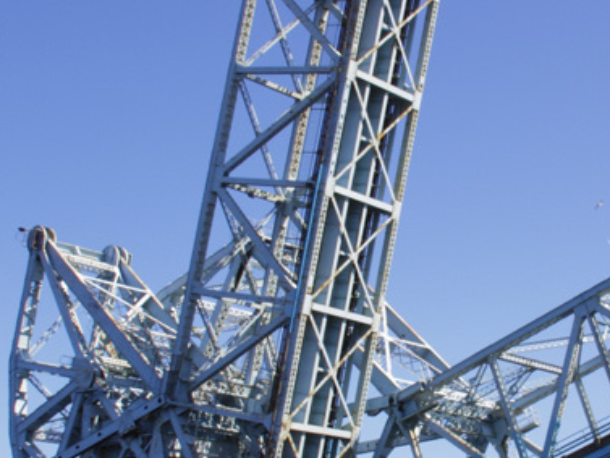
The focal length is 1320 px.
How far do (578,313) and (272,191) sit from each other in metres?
12.9

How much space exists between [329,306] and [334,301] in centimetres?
89

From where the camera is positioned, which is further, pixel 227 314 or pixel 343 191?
pixel 227 314

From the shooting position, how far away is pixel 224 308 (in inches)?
2023

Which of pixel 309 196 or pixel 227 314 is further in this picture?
pixel 227 314

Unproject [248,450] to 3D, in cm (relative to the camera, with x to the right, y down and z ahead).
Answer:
(-204, 805, 4811)

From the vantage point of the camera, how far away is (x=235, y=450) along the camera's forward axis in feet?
160

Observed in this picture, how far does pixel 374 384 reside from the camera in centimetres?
4640

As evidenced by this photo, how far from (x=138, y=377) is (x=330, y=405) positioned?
33.2ft

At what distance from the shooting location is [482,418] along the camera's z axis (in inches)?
1700

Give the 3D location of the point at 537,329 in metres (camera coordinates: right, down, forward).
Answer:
(7.27, 3.14, 40.71)

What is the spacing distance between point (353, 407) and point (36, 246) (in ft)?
53.1

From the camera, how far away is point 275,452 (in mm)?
43260

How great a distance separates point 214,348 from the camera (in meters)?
48.1

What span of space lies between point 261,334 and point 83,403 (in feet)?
35.3

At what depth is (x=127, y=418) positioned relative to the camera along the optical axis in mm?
48095

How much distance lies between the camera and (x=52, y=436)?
54699mm

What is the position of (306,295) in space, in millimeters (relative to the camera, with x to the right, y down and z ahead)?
(69, 2170, 43206)

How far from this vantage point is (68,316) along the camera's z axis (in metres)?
53.0

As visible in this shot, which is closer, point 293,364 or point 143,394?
point 293,364

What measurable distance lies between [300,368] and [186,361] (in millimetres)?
4871
